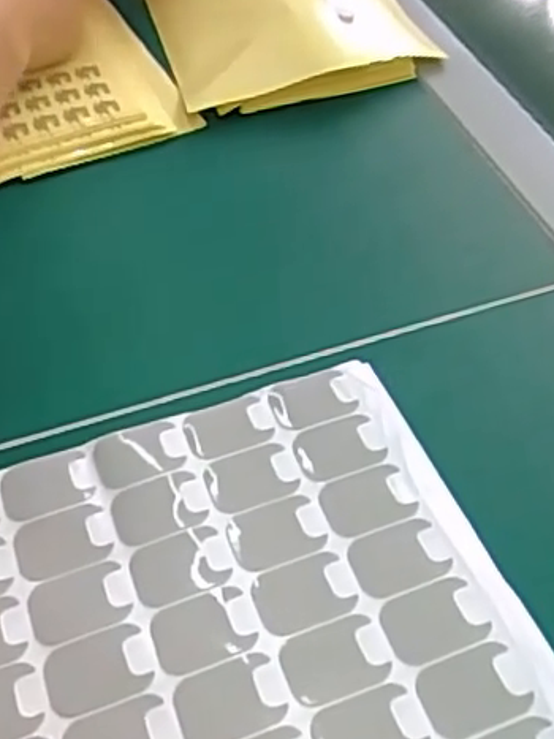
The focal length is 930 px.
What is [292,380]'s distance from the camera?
0.393 metres

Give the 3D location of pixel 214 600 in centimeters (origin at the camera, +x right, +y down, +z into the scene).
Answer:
(-2.2, 8.1, 32.5)

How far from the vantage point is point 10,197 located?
19.66 inches

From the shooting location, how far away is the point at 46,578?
1.092 ft

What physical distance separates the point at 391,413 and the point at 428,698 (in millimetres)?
117

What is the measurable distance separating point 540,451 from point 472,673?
0.450ft

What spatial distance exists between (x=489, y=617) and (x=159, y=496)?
12.9 cm

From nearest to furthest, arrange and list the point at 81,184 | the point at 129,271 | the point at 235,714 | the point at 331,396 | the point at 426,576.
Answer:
the point at 235,714
the point at 426,576
the point at 331,396
the point at 81,184
the point at 129,271

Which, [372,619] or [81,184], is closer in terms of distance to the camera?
[372,619]

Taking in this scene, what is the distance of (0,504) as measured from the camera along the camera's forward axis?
354 millimetres

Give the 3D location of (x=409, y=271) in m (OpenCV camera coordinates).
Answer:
(0.084, -0.062, 0.588)

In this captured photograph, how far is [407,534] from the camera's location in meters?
0.341

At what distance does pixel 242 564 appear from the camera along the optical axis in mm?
334

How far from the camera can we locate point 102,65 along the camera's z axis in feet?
1.796

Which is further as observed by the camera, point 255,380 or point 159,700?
point 255,380

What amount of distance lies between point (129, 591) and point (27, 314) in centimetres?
28.7

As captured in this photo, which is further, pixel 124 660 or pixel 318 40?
pixel 318 40

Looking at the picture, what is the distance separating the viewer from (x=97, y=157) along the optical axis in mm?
501

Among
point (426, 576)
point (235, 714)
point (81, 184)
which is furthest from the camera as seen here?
point (81, 184)

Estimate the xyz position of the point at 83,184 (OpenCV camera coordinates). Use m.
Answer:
(-0.106, -0.101, 0.506)

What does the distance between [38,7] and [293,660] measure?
39.6 cm

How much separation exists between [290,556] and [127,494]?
0.068 m

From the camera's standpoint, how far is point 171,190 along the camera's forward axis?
0.526 m
